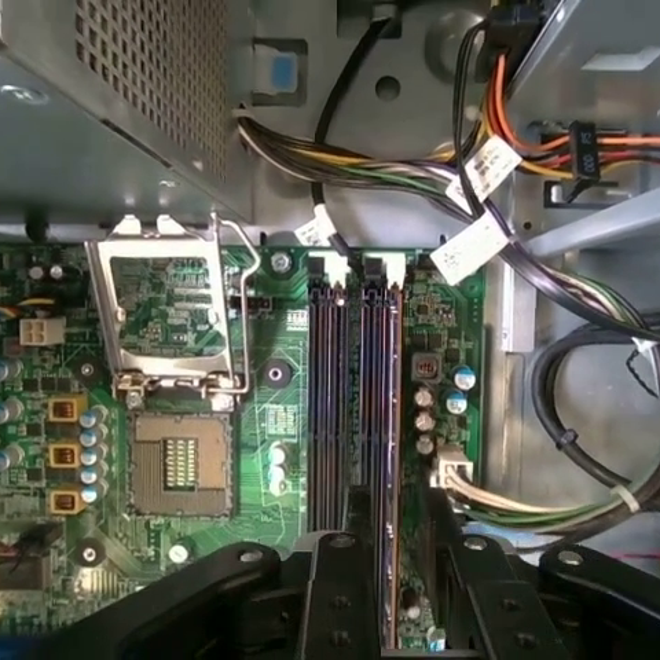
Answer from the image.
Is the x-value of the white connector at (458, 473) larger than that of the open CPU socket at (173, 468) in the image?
yes

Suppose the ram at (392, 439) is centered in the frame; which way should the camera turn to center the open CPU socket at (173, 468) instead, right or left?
left

